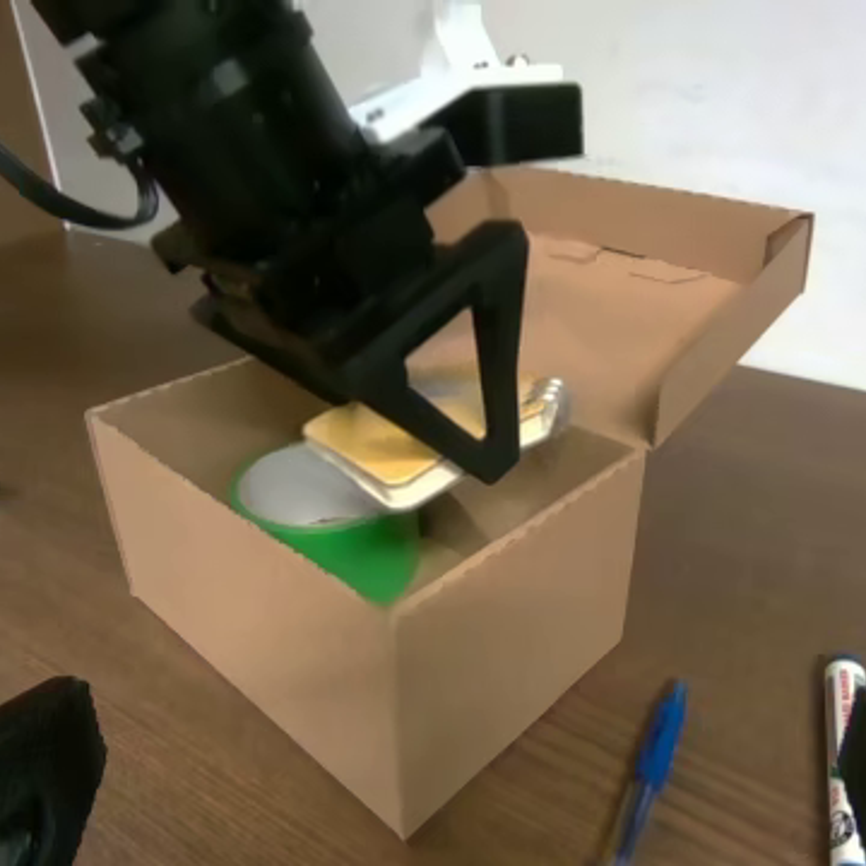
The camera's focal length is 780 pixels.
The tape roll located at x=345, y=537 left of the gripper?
Yes
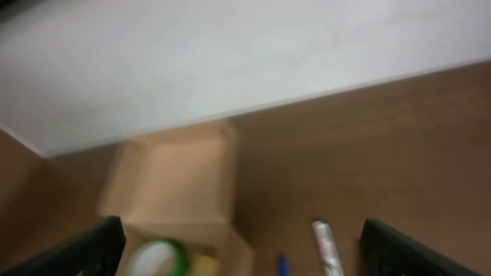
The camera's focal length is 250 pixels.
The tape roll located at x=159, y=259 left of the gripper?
Yes
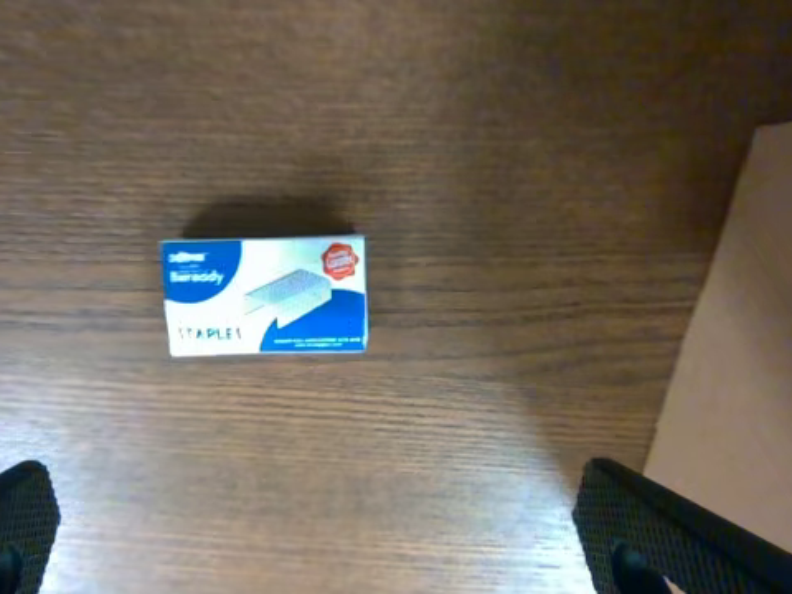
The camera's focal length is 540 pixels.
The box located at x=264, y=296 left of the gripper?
Yes
